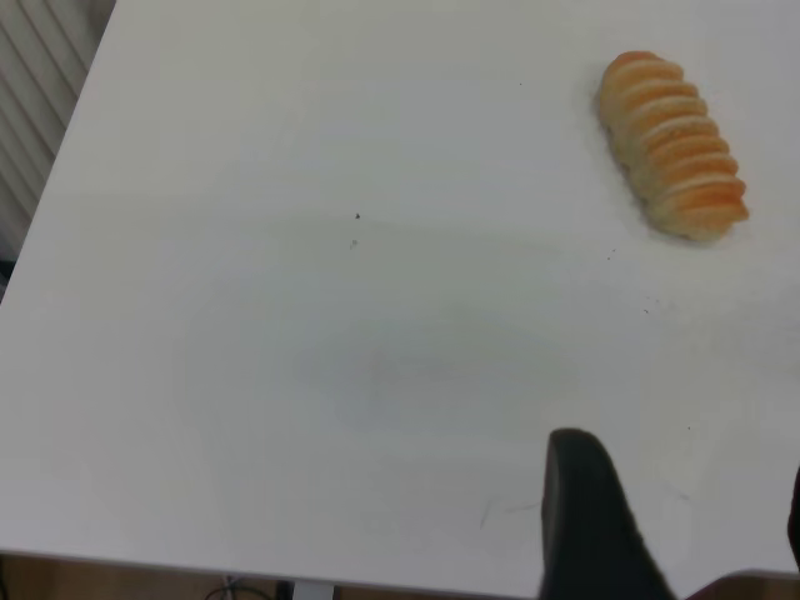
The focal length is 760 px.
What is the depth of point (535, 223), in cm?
50.4
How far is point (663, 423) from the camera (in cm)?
44.1
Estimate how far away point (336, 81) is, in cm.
55.8
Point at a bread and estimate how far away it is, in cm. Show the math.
Position in the image: (674, 143)
Edge pixels: (619, 56), (718, 238)
Apparent span = √((718 - 619)² + (238 - 56)²) = 207 px
Actual span ≈ 14.5 cm
Distance from the camera = focal length · actual span / apparent span = 760 · 14.5 / 207 = 53.2 cm
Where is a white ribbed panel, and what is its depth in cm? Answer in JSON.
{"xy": [38, 75], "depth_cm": 71.2}
